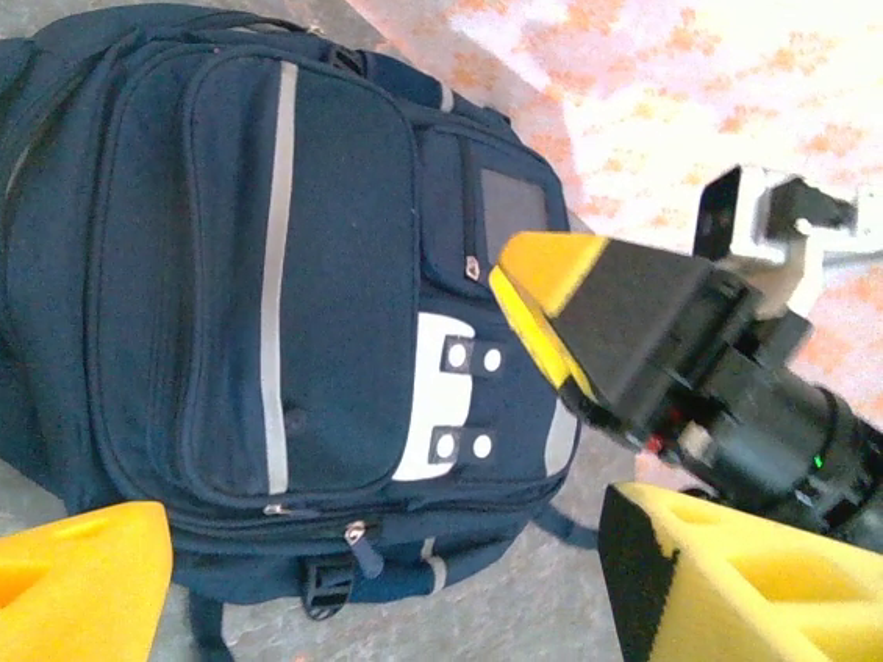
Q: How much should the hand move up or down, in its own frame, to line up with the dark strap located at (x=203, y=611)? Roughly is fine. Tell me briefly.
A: About 10 inches down.
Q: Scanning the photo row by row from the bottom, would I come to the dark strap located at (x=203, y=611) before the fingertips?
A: Yes.
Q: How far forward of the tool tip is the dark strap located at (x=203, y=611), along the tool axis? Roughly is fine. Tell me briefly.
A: Approximately 6 inches.
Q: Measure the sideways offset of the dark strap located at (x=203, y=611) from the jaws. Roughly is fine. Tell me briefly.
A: Maybe 4 inches to the left.
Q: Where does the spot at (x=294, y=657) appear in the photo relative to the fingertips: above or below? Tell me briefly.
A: In the photo, the spot at (x=294, y=657) is below the fingertips.
